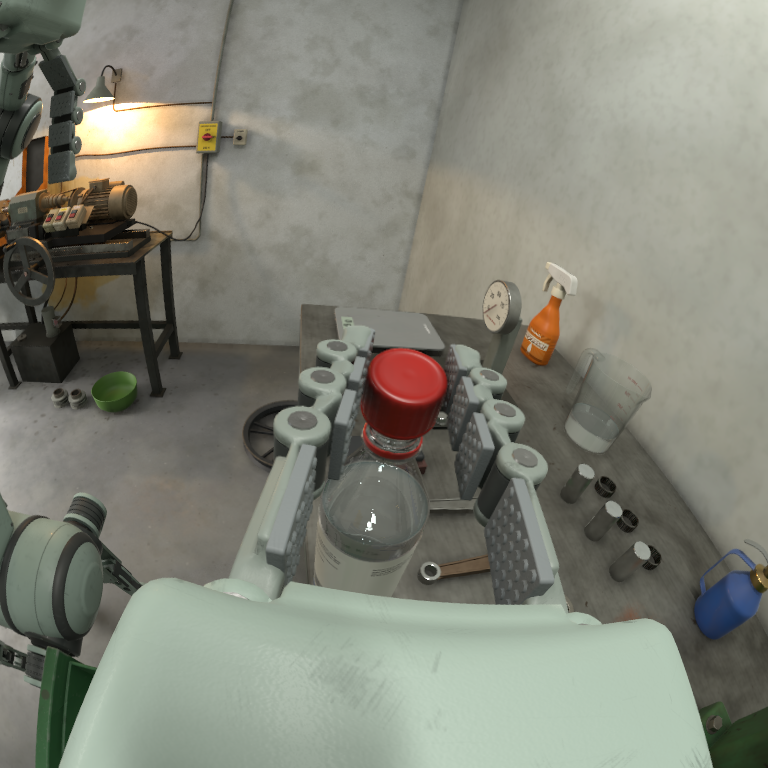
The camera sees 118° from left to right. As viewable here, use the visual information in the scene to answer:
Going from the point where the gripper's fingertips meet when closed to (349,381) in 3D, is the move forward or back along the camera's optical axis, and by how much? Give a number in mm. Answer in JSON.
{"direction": "back", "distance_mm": 30}

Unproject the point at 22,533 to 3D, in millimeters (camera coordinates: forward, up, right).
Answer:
(422, -279, -675)

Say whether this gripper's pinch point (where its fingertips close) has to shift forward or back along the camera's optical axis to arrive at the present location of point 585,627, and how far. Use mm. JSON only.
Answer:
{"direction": "back", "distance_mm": 108}

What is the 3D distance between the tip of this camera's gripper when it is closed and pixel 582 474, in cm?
41.7

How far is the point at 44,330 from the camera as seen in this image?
160.7cm

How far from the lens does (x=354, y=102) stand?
5.229ft

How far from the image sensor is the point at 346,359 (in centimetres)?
13.0

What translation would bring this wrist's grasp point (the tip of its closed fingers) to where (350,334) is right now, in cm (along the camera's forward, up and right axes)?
(0.0, 1.8, -2.3)

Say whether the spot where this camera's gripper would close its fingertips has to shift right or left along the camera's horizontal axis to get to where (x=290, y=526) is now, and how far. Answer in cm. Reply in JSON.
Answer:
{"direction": "left", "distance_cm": 2.7}

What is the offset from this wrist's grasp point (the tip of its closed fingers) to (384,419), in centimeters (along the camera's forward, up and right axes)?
(-0.1, -1.6, -1.0)

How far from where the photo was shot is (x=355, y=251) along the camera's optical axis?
2.121 meters

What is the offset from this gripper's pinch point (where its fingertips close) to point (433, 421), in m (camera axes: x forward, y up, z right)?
(0.006, -0.018, 0.011)

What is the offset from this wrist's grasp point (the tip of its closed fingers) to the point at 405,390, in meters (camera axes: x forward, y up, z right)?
(-0.005, -0.005, -0.001)

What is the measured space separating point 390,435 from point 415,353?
0.037 m

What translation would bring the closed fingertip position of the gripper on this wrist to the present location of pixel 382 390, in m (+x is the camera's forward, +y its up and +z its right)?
(-0.008, -0.004, -0.010)

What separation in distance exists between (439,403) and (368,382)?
29mm

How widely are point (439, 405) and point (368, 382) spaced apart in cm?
3.0

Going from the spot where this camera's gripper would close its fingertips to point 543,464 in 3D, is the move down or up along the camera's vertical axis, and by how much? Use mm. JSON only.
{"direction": "down", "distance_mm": 24}

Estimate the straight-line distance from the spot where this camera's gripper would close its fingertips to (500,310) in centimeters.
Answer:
46.1

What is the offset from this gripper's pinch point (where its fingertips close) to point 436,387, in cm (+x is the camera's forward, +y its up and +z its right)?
(-0.2, -0.3, 1.1)
